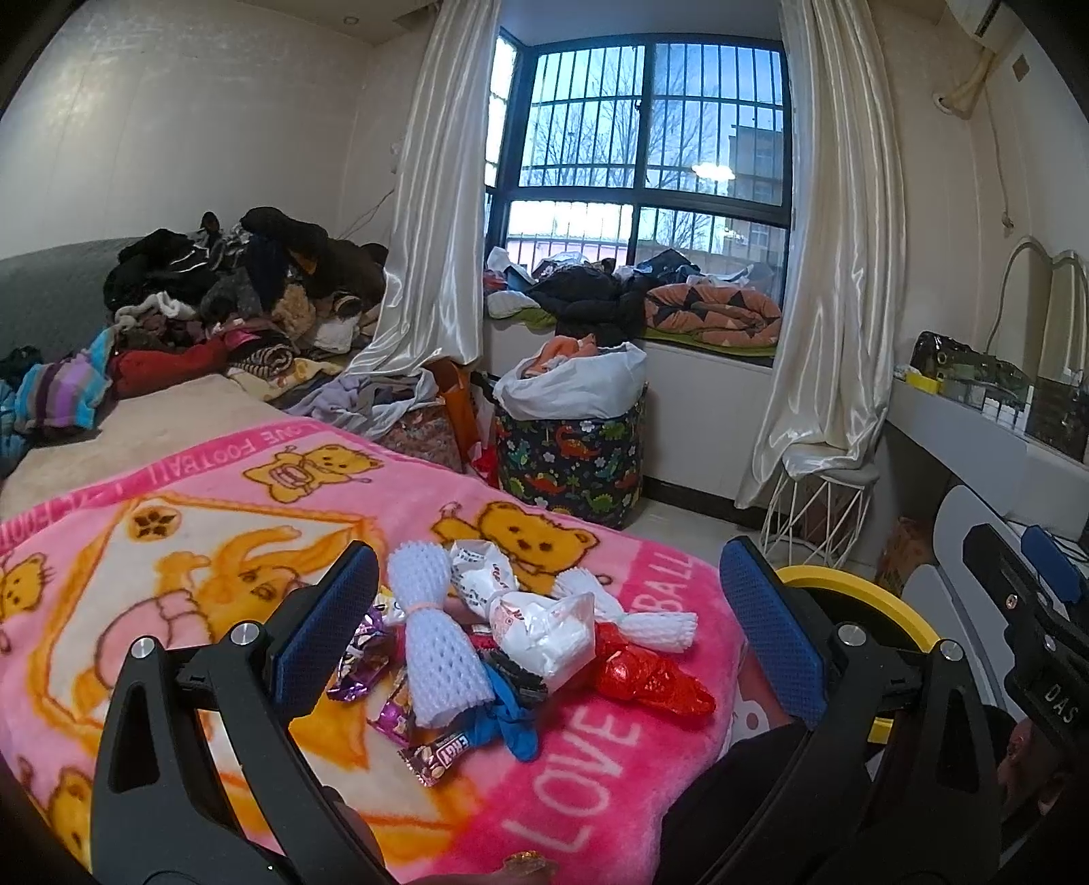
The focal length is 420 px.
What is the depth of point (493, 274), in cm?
207.7
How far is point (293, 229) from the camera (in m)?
1.342
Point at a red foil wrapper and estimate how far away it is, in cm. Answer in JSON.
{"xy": [629, 671], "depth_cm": 26.8}
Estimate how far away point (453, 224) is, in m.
1.681
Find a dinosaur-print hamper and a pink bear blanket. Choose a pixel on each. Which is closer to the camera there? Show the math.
Dinosaur-print hamper: pixel (580, 468), depth: about 131.2 cm
Pink bear blanket: pixel (239, 536), depth: about 39.5 cm
Compare the depths: 39.5 < 131.2
Closer to the camera: pink bear blanket
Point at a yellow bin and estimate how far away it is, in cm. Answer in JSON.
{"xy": [844, 597], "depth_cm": 39.4}
